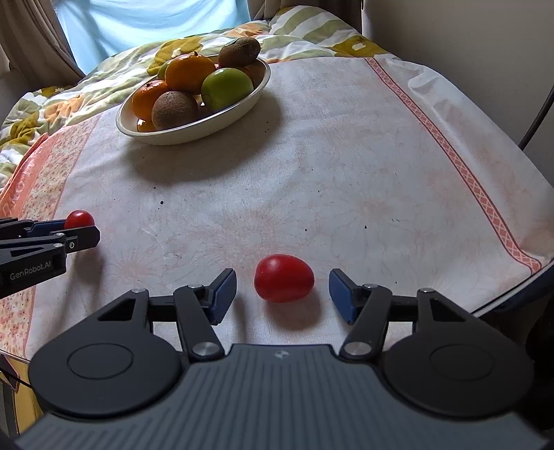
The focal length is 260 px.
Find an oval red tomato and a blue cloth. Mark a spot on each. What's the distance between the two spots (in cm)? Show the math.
Oval red tomato: pixel (283, 278), depth ≈ 14.7 cm
Blue cloth: pixel (100, 28), depth ≈ 97.8 cm
Difference in the image plane ≈ 160.8 cm
Depth difference = 97.8 - 14.7 = 83.1 cm
Total distance = √(difference in the image plane² + depth difference²) = √(160.8² + 83.1²) = 181.0 cm
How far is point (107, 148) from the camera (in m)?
0.28
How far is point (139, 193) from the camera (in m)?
0.23
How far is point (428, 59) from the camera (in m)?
0.76
